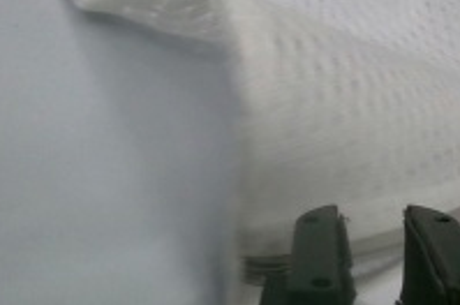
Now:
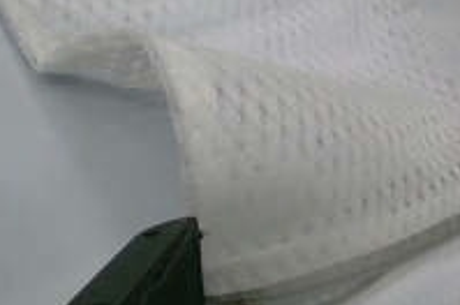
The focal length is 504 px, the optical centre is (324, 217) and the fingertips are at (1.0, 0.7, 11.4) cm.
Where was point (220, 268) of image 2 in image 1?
[262, 229]
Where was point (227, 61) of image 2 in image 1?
[283, 14]
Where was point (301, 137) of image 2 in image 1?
[354, 99]
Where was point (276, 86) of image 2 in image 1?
[330, 45]
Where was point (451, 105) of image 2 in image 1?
out of view
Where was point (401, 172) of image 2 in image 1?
[445, 144]
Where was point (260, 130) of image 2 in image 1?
[316, 88]
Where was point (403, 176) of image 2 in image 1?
[447, 149]
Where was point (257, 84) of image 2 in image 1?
[313, 40]
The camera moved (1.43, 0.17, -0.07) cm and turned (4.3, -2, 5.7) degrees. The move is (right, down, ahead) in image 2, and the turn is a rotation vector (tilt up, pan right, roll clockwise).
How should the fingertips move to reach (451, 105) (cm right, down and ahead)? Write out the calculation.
Match in image 1: out of view, so can't triangulate
Depth by eye ≈ 21.5 cm
Right of the camera = (x − centre x) × depth ÷ focal length = (451 − 324) × 21.5 ÷ 504 = 5.4 cm
Down from the camera = (y − centre y) × depth ÷ focal length = (105 − 217) × 21.5 ÷ 504 = -4.8 cm
From the fingertips = (right, down, depth) − fingertips = (5.4, -4.8, 21.5) − (1.0, 0.7, 11.4) = (4.4, -5.5, 10.1) cm
Between the fingers? no
